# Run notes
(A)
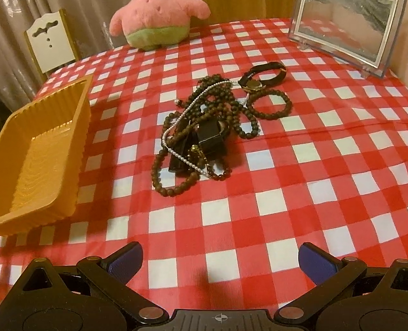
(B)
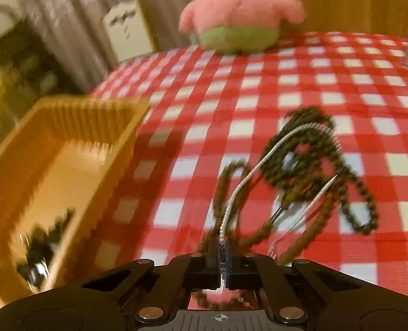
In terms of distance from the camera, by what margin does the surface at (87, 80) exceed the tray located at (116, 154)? 1.606 m
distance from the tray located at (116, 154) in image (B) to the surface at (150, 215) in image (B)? 0.065 m
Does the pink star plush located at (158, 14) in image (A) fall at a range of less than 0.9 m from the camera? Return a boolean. True
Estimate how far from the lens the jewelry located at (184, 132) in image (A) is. 0.267 m
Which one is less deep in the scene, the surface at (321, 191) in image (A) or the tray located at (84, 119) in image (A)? The surface at (321, 191) in image (A)
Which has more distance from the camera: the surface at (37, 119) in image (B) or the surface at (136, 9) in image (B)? The surface at (136, 9) in image (B)
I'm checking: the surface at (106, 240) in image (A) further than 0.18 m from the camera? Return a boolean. True
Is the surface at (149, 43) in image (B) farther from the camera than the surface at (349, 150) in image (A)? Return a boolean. True
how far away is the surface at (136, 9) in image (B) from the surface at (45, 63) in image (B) 1.132 m
